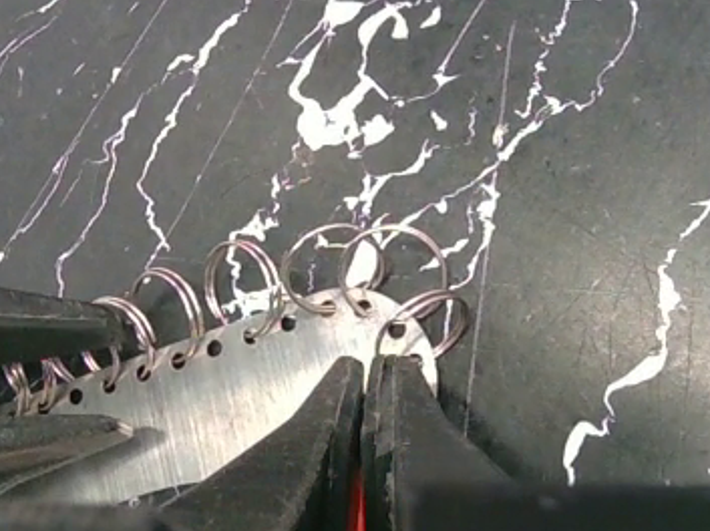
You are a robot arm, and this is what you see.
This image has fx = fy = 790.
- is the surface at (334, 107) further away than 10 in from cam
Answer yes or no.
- No
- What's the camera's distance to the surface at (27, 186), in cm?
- It's 22.5 cm away.
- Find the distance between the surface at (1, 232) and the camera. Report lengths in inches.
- I'd estimate 8.8 in.
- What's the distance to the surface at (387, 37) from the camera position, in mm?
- It's about 195 mm away.
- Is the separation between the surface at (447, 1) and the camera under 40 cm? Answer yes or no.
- Yes
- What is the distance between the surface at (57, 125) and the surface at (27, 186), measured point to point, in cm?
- It comes to 1.9 cm.
